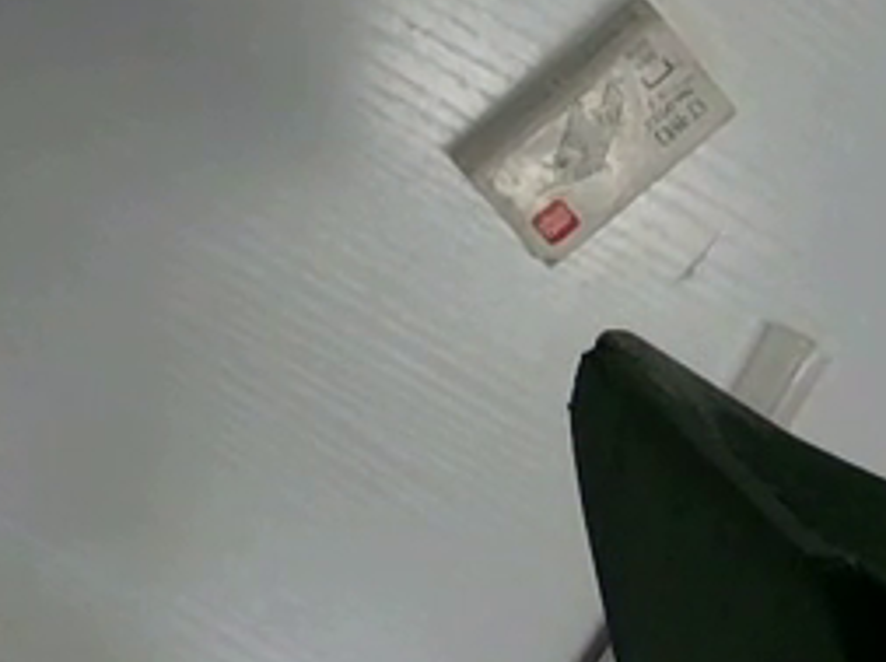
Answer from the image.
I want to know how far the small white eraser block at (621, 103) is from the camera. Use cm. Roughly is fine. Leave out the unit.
30
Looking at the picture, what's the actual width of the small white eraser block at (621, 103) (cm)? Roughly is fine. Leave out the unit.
3
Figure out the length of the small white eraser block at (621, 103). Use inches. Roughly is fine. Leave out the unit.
2
